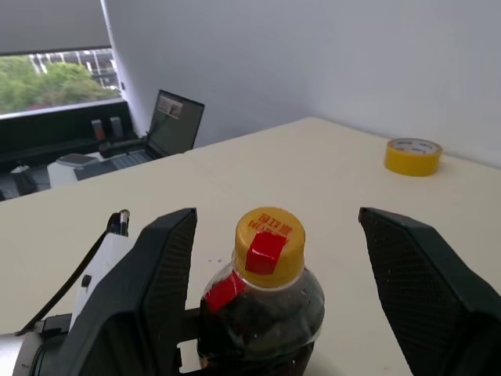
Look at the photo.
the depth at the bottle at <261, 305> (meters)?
Around 0.123 m
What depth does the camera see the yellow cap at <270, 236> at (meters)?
Around 0.111 m
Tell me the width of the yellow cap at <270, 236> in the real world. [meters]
Around 0.025 m
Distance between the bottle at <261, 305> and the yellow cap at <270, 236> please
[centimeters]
Around 3.2 cm
